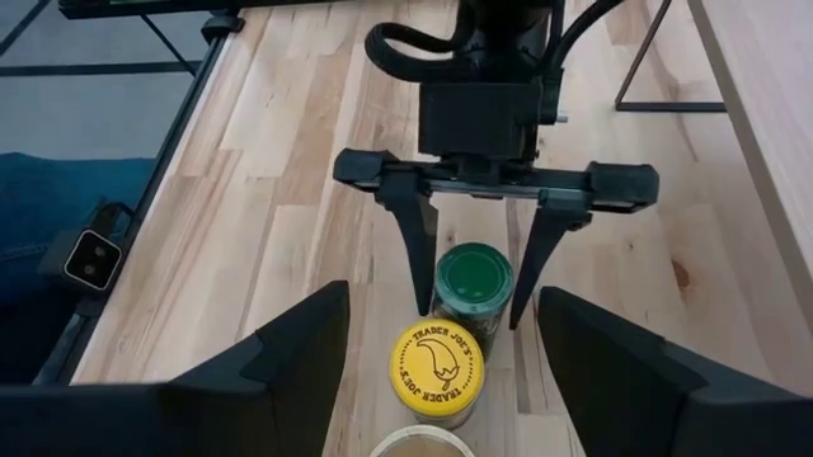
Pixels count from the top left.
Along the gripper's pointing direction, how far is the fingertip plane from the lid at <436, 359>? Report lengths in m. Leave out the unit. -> 0.078
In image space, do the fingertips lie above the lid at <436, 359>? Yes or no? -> yes
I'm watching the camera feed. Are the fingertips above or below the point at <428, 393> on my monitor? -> above
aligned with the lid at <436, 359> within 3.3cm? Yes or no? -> no
